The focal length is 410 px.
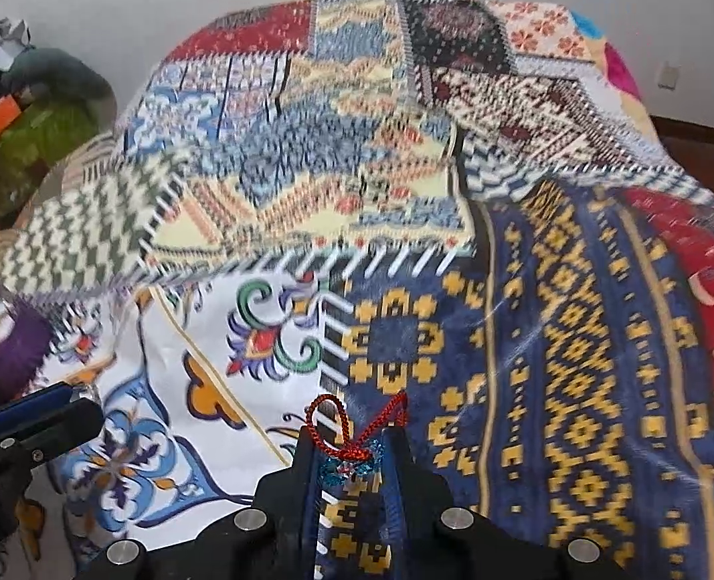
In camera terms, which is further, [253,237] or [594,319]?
[253,237]

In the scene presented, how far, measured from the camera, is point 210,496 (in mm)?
145

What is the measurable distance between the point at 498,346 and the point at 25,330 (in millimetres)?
269

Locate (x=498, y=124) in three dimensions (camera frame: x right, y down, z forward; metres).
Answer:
(0.159, -0.190, 0.422)

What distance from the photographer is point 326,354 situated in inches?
6.50

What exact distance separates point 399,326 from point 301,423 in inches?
2.15

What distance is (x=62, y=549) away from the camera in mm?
127

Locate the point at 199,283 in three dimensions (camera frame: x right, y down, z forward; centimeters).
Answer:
(-7.4, -0.4, 18.7)

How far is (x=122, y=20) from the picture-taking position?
108.7 cm

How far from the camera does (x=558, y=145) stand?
379 millimetres

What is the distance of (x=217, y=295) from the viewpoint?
0.589ft

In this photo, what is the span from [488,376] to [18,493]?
179mm

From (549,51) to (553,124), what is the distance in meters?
0.18

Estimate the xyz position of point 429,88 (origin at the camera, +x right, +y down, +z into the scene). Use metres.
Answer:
(0.088, -0.246, 0.456)

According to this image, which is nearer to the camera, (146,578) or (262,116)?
(146,578)

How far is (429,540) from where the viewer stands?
70 mm

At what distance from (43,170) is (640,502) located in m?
1.40

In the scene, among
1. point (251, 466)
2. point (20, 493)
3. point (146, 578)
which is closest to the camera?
point (146, 578)

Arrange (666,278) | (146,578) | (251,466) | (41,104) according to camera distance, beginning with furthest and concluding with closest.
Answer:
1. (41,104)
2. (251,466)
3. (666,278)
4. (146,578)

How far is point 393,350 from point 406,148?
18.6 cm

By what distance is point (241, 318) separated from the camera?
0.18 m

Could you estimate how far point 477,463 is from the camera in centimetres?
13.0

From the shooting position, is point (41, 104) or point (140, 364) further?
point (41, 104)
